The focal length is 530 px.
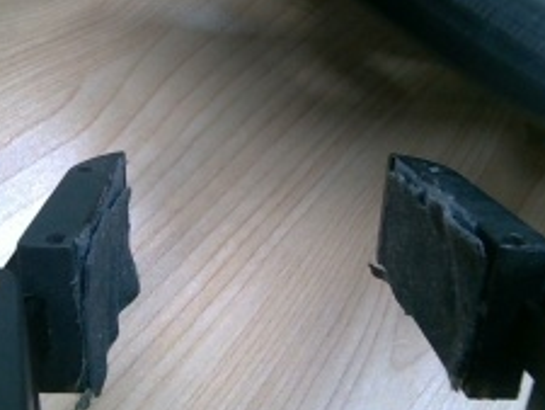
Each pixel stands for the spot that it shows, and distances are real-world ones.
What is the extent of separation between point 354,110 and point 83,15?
0.10m

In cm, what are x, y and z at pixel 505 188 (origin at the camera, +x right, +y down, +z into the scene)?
(9.1, -0.7, 22.1)

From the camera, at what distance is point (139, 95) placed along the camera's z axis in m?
0.17

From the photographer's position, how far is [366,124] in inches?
8.02

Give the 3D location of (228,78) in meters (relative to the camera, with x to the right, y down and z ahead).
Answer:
(-0.016, -0.045, 0.185)

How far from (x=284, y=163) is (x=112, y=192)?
3.74 inches

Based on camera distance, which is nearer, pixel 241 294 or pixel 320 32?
pixel 241 294

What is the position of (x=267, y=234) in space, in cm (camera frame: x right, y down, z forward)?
(-0.2, 0.9, 16.6)

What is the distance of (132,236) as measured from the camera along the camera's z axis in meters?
0.15

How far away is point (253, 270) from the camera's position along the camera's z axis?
0.522 feet

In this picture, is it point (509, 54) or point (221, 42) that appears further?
point (221, 42)

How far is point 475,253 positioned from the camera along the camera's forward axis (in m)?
0.07

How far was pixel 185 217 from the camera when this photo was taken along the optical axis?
0.513ft

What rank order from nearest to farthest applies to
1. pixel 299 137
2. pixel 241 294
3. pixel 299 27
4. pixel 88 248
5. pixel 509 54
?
pixel 88 248
pixel 509 54
pixel 241 294
pixel 299 137
pixel 299 27

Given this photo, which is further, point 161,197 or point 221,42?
point 221,42

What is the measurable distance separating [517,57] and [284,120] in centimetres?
8.1

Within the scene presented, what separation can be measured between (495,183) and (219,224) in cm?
12.0

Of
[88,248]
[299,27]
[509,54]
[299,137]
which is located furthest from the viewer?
[299,27]

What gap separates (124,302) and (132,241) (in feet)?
0.13

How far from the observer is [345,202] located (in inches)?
7.26

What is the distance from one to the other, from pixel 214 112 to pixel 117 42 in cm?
4.1

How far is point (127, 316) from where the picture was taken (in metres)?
0.14

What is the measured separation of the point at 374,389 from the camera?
0.16 meters
